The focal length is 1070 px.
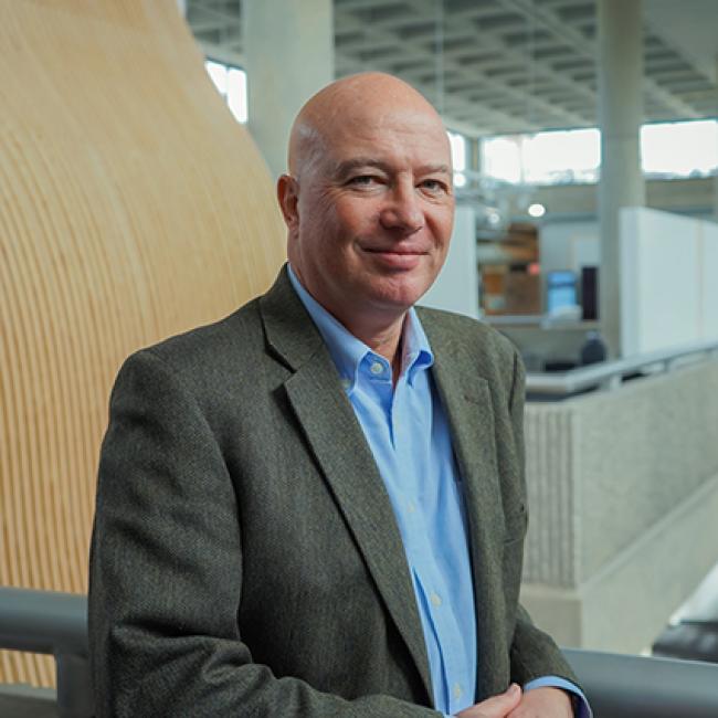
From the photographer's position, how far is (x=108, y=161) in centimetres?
303

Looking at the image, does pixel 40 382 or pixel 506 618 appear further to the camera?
pixel 40 382

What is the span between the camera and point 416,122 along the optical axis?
1.25m

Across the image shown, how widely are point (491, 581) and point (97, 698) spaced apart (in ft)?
1.57

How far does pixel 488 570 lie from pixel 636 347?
5.85 m

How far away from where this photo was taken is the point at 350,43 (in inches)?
807

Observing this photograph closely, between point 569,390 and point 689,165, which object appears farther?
point 689,165

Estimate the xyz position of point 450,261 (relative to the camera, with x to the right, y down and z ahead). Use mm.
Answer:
(469, -503, 5523)

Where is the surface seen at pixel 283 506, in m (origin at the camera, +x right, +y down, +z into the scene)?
(-0.08, 0.16, 1.16)

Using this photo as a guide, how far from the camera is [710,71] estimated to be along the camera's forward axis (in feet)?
73.6

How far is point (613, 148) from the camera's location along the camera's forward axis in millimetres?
15359

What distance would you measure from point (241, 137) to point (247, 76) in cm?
485

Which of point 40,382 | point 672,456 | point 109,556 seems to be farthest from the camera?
point 672,456

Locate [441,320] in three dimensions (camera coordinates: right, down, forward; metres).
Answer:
(0.11, -0.05, 1.47)

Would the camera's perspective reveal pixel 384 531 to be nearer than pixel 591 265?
Yes

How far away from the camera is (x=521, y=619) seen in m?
1.46

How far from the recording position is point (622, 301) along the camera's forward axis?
693 centimetres

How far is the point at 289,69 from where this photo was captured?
8.12m

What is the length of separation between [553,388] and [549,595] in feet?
3.00

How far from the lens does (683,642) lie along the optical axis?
191 inches

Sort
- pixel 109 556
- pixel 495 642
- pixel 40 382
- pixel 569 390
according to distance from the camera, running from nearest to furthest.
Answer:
pixel 109 556 < pixel 495 642 < pixel 40 382 < pixel 569 390

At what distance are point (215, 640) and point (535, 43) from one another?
21431 mm

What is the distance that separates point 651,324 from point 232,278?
175 inches
